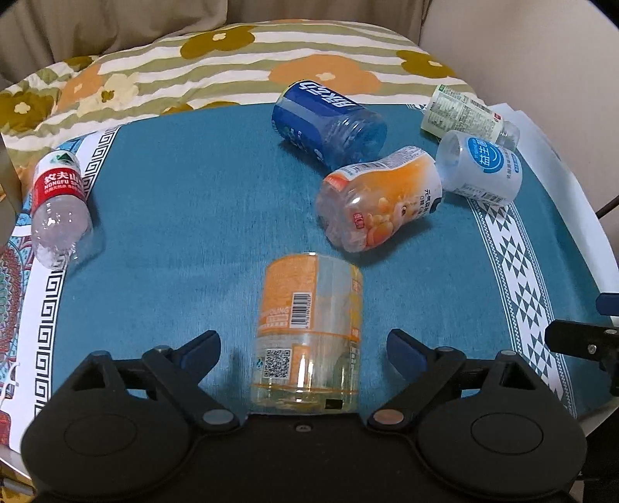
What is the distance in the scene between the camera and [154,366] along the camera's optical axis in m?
0.082

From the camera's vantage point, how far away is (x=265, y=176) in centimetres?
25.0

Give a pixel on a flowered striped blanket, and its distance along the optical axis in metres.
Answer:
[232, 62], 0.668 metres

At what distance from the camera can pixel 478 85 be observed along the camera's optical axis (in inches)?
29.73

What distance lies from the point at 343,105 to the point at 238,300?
0.175 meters

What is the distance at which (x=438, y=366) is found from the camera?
8.4 centimetres

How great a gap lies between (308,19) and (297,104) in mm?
1105

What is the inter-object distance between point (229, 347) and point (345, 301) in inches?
3.82

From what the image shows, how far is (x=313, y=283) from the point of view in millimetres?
131

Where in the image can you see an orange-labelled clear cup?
[310, 329]

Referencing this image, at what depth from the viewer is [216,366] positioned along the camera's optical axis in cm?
18.1

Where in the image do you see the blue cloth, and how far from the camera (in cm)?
[174, 201], 23.7 cm

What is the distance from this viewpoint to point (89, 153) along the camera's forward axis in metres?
0.268

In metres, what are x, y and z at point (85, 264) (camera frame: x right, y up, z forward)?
(-0.198, 0.003, 0.207)

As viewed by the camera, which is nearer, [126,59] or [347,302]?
[347,302]

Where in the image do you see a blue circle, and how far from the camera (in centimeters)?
[482, 170], 20.2 centimeters

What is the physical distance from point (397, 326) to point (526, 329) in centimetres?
13.0

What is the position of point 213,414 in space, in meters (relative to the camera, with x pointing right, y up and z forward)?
(-0.022, -0.036, 0.061)

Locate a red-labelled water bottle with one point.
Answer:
(58,205)

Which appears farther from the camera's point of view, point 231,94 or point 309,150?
point 231,94

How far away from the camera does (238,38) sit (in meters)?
0.722

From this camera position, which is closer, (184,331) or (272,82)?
(184,331)
